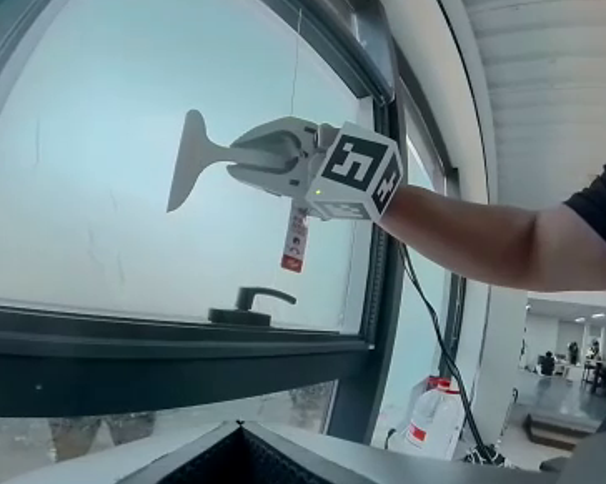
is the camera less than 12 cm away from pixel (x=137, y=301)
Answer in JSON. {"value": false}
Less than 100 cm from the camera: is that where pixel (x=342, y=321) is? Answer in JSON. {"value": true}
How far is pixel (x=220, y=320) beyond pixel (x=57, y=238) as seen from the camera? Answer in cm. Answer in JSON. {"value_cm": 13}
